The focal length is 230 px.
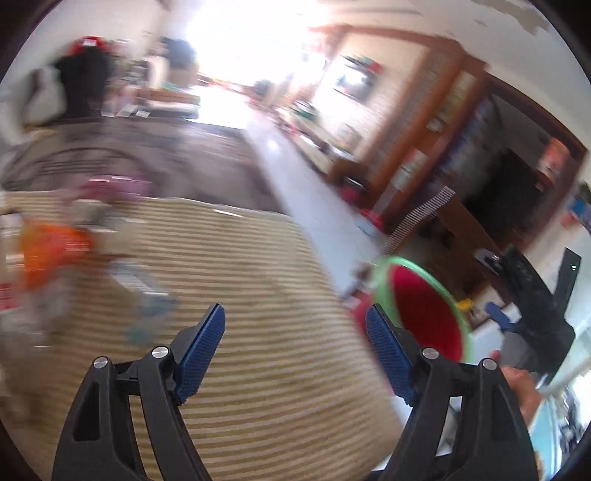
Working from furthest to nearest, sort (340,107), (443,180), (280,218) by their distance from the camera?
(340,107) > (443,180) > (280,218)

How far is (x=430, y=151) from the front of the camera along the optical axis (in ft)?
5.69

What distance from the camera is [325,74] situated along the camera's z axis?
2997 mm

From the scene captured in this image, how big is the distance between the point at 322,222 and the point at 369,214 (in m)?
0.58

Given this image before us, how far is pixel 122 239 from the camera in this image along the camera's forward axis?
229mm

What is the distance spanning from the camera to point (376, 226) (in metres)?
2.10

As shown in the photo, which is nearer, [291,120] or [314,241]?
[314,241]

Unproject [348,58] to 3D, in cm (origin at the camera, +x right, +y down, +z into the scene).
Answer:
(74.9, -265.5, 227.8)

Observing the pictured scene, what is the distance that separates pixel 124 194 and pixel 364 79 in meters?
3.17

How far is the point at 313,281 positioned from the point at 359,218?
77.06 inches

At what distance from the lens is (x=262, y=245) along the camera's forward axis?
336 millimetres

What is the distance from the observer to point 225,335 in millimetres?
219

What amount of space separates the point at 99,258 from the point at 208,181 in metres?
0.25

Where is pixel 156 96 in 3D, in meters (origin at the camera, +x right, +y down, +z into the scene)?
(-1.177, -1.291, 1.321)

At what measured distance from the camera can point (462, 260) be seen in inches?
19.31

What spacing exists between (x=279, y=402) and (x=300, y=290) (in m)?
0.15

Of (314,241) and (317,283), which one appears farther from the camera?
(314,241)

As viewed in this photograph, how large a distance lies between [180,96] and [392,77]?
2354 mm

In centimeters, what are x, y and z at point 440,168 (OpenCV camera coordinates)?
(143.9, -79.8, 180.8)

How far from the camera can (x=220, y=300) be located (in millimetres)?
245

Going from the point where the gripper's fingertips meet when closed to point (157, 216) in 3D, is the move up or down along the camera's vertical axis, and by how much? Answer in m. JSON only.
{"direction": "up", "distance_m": 0.082}

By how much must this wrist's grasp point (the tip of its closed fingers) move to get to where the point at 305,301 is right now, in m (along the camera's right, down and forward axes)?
(0.014, 0.034, 0.165)

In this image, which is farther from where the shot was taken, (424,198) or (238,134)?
(424,198)

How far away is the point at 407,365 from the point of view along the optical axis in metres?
0.07

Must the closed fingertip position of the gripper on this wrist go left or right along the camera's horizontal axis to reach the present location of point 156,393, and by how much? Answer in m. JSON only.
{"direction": "left", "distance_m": 0.042}

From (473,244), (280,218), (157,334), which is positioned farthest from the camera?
(473,244)

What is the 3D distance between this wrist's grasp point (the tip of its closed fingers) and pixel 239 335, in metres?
0.13
